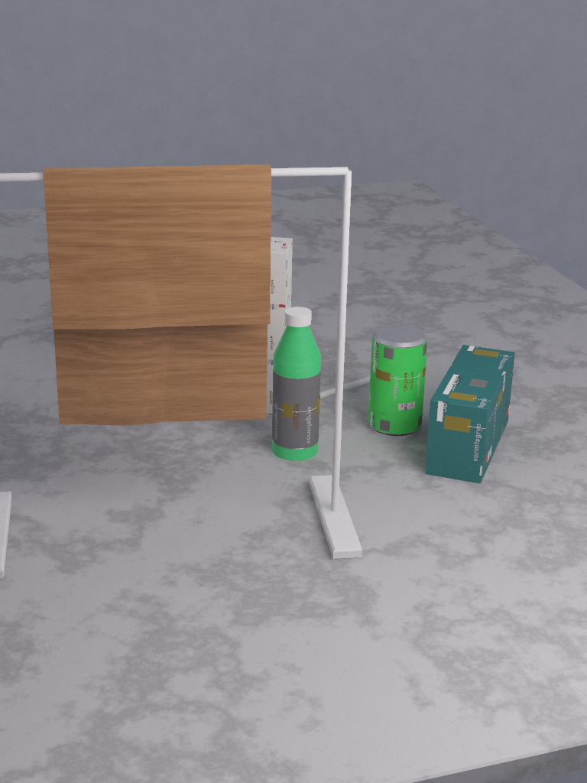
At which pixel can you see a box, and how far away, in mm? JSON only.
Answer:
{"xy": [469, 414], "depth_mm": 1451}

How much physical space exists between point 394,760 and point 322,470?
49.5 cm

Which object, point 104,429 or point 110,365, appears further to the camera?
point 104,429

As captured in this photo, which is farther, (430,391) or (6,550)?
(430,391)

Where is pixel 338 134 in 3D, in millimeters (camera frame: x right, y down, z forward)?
(138, -778, 3964)

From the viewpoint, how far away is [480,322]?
1.935m

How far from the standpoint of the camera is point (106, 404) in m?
1.317

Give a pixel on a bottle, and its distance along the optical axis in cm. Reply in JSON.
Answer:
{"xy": [296, 389], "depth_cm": 148.5}

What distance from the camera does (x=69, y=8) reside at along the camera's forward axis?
3.734 m

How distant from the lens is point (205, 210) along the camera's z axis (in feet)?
4.039

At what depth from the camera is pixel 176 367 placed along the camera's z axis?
1.313m

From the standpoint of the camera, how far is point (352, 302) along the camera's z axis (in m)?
1.999

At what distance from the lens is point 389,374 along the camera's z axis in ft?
5.088

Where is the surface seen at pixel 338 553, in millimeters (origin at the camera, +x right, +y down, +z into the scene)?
(46, 163, 1324)

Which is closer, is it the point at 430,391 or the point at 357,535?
the point at 357,535

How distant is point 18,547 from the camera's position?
1338 millimetres

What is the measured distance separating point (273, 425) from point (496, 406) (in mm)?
258

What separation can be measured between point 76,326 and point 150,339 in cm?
7.7

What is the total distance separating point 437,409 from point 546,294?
2.156 ft
